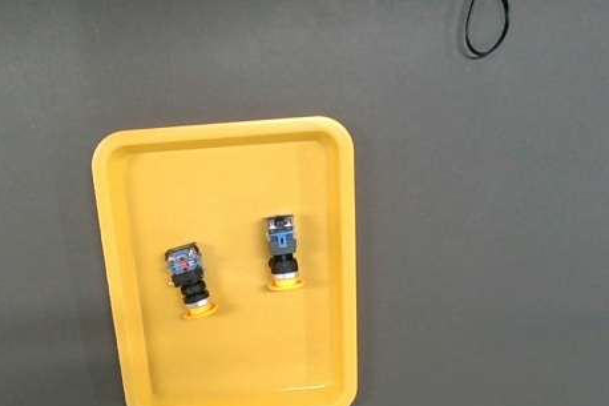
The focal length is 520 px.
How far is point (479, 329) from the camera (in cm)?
59.0
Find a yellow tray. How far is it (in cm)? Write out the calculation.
Position in the image: (271, 357)
Edge pixels: (108, 281), (353, 264)
Size in pixels = √((353 - 108)² + (281 - 264)²) = 246 px
Actual size ≈ 26.3 cm
Distance = focal length × actual size / size in pixels = 520 × 26.3 / 246 = 55.6 cm
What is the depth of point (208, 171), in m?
0.548
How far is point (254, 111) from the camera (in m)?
0.532
